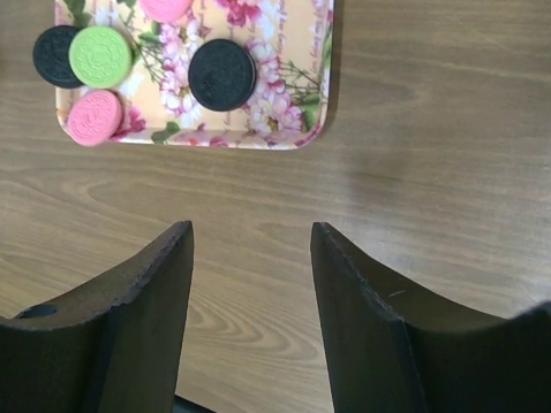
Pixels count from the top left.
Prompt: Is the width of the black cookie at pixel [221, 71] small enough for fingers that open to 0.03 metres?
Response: Nope

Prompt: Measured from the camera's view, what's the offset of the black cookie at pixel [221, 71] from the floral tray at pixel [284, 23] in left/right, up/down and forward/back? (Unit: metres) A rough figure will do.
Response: 0.04 metres to the left, then 0.03 metres down, then 0.01 metres forward

